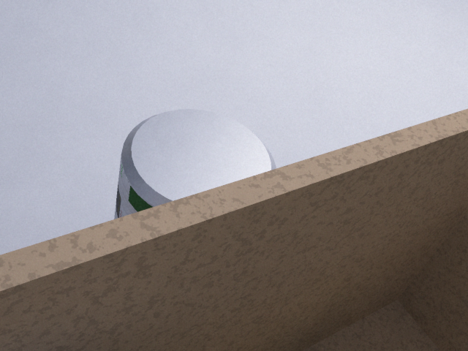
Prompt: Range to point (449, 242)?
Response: 317 mm.

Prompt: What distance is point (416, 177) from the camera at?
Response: 222 mm.

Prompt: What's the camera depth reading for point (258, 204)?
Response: 166 mm.

